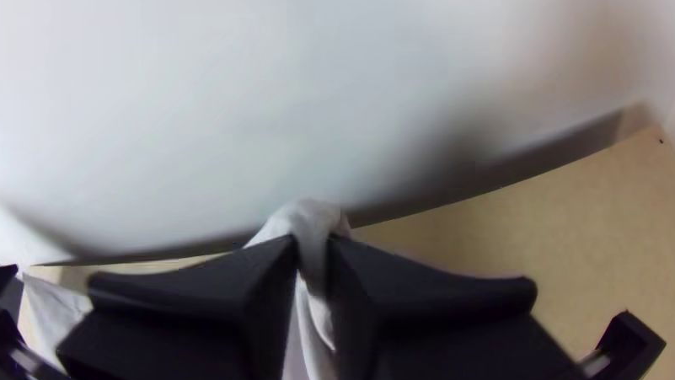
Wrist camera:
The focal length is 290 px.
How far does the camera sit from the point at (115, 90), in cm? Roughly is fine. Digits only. 14
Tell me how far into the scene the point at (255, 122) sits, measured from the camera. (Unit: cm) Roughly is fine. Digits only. 18
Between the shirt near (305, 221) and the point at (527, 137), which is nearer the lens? shirt near (305, 221)
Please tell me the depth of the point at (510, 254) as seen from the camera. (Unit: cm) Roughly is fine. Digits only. 17
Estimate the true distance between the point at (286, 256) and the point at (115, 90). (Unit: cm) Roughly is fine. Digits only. 16
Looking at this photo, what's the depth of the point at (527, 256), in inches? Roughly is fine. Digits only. 7
